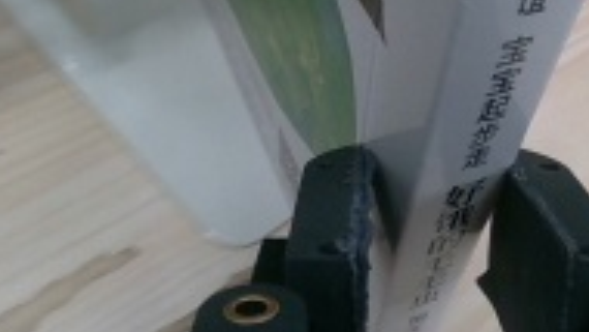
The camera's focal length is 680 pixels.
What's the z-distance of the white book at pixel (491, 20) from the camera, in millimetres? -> about 68 mm
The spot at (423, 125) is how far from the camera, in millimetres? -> about 80 mm
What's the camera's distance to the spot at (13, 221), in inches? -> about 6.8 in
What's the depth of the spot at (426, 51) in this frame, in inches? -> about 2.9 in
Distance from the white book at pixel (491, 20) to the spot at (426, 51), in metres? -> about 0.009 m
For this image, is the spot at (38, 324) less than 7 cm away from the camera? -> nope
